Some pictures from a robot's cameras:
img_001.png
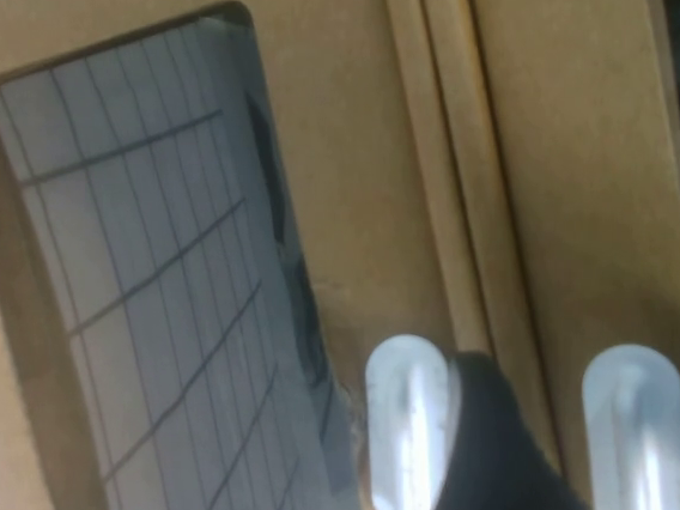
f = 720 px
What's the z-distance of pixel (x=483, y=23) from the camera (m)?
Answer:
about 0.127 m
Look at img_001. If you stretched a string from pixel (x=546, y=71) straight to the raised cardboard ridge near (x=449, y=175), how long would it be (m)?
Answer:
about 0.024 m
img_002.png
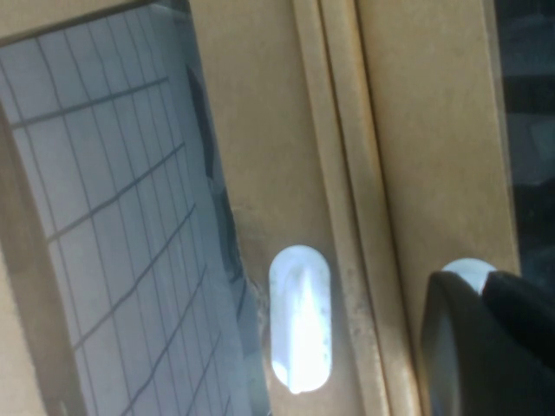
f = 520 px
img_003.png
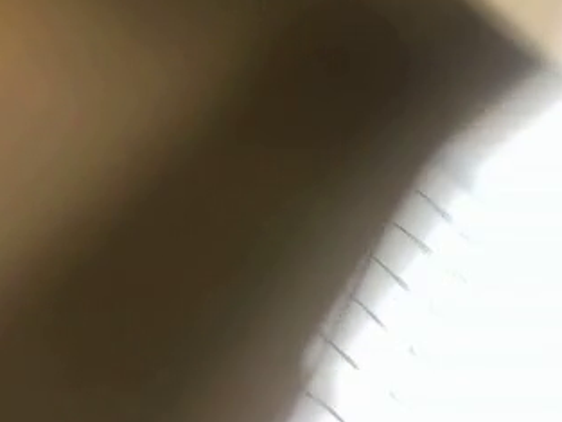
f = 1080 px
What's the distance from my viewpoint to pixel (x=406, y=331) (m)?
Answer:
about 0.626 m
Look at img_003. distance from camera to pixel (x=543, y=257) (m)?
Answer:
about 0.735 m
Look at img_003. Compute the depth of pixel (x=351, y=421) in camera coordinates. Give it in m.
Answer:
about 0.565 m
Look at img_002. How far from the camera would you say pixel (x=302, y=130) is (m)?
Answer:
about 0.129 m
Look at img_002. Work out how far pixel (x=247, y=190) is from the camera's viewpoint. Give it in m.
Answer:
about 0.137 m
